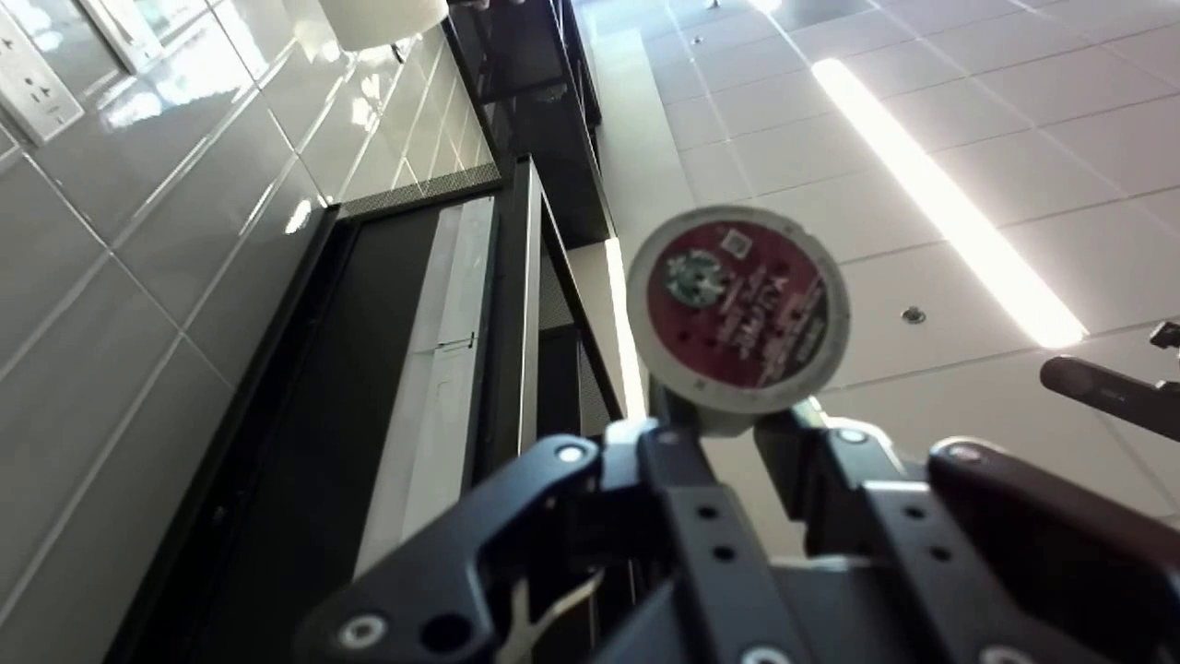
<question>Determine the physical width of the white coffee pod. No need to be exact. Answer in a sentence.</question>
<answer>I'd estimate 2 in.</answer>
